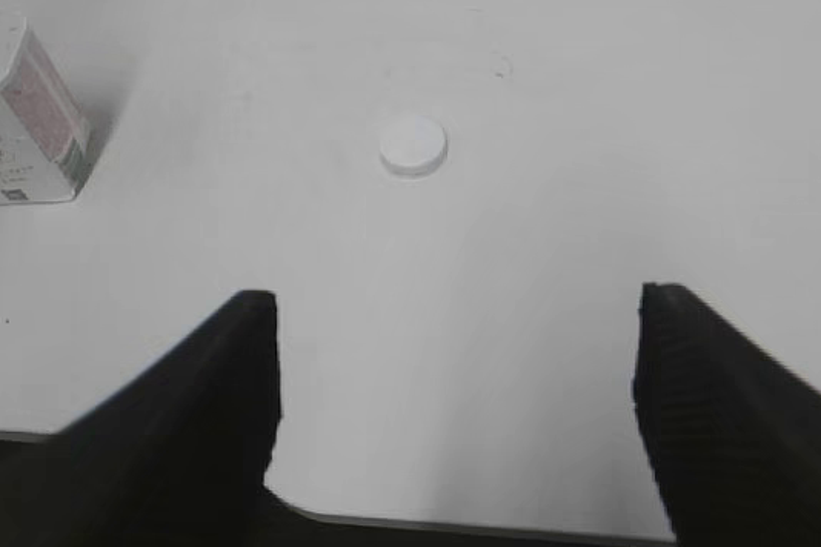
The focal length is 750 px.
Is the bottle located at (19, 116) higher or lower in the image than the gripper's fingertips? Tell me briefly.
In the image, the bottle located at (19, 116) appears higher than the gripper's fingertips.
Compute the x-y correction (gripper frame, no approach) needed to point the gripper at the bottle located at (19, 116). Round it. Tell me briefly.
Move 8 in to the left and 2 in down.
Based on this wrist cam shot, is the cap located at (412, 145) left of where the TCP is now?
Yes.
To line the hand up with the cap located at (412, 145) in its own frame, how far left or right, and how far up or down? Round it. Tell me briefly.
It's 1 in to the left and 3 in down.
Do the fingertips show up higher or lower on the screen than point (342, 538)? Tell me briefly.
The fingertips are higher in the image.
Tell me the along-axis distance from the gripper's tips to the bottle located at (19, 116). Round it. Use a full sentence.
For the fingertips to be even with the bottle located at (19, 116), the arm must advance 10 in.
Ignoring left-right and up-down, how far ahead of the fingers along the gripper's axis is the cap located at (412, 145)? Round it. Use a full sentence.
The forward offset of the cap located at (412, 145) from the gripper's fingertips along the approach axis is 12 in.
